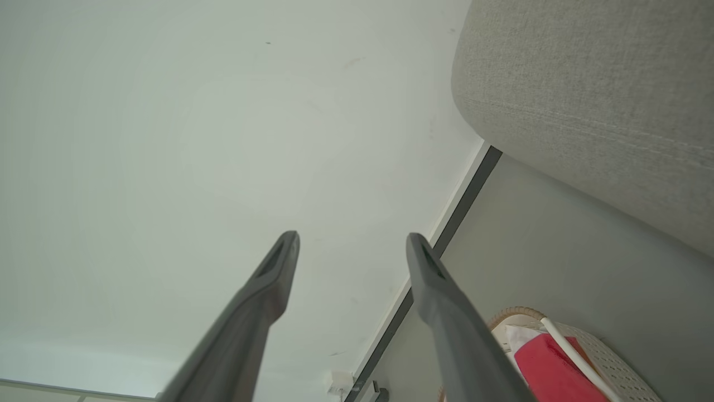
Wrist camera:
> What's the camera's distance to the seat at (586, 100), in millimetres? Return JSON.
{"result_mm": 179}
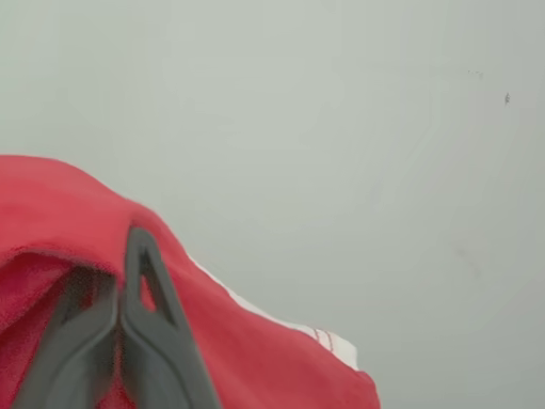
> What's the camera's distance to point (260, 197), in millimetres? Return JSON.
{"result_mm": 456}
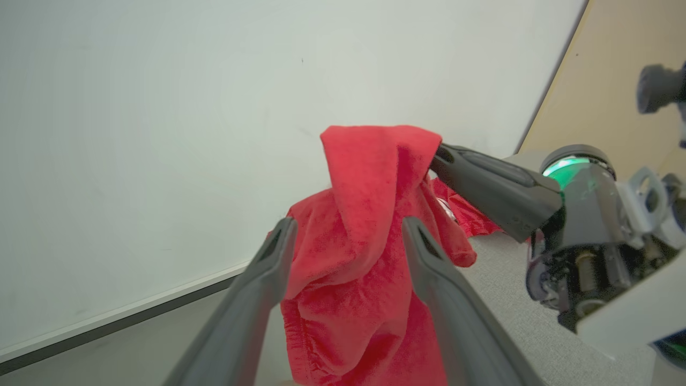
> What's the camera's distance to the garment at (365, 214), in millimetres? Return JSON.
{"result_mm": 112}
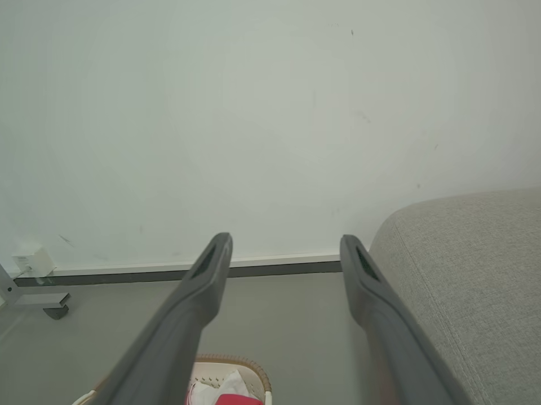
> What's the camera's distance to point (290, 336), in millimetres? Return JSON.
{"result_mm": 633}
